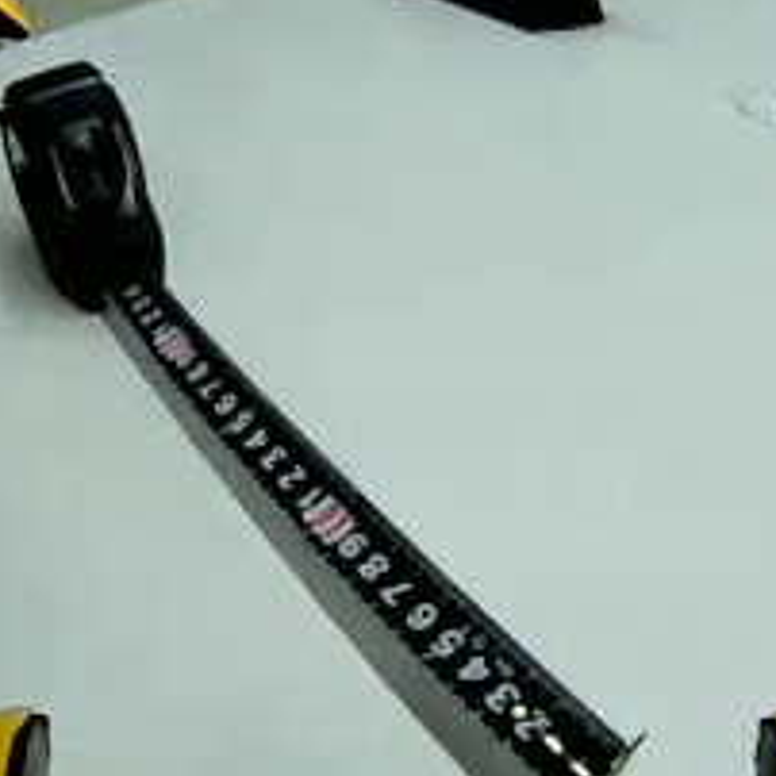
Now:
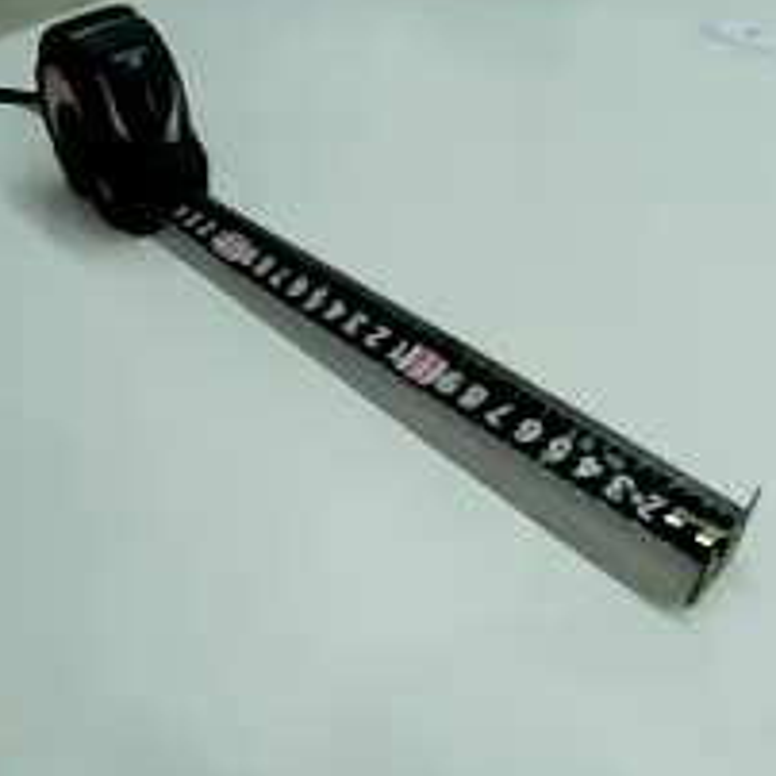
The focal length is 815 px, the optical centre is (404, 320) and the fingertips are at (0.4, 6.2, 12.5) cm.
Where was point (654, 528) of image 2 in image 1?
[528, 752]
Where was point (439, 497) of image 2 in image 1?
[330, 662]
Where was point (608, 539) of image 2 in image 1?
[482, 749]
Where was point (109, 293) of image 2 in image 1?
[50, 374]
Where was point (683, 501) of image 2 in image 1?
[566, 724]
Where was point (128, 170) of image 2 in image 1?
[76, 247]
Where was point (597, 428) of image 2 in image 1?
[491, 627]
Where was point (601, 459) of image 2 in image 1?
[490, 661]
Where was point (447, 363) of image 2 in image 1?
[355, 522]
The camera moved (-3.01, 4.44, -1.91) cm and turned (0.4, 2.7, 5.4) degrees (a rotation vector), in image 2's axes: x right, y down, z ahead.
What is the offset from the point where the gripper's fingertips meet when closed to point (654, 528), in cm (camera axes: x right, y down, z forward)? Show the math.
Same point in image 1: (528, 752)
Lens distortion: too large to triangulate
Depth: about 18.1 cm
Right of the camera: about 5.9 cm
Down from the camera: about 4.9 cm
From the fingertips = (right, down, depth) - fingertips = (5.9, 4.9, 18.1) - (0.4, 6.2, 12.5) = (5.5, -1.3, 5.6) cm
Is that point where the fingertips would close? no
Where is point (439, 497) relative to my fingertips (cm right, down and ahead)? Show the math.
Same point in image 1: (330, 662)
Lens distortion: too large to triangulate
Depth: about 20.3 cm
Right of the camera = (x - centre x) * depth / focal length = (439 - 404) * 20.3 / 815 = 0.9 cm
Down from the camera = (y - centre y) * depth / focal length = (497 - 320) * 20.3 / 815 = 4.4 cm
From the fingertips = (right, down, depth) - fingertips = (0.9, 4.4, 20.3) - (0.4, 6.2, 12.5) = (0.5, -1.8, 7.8) cm
Is that point where the fingertips would close? no
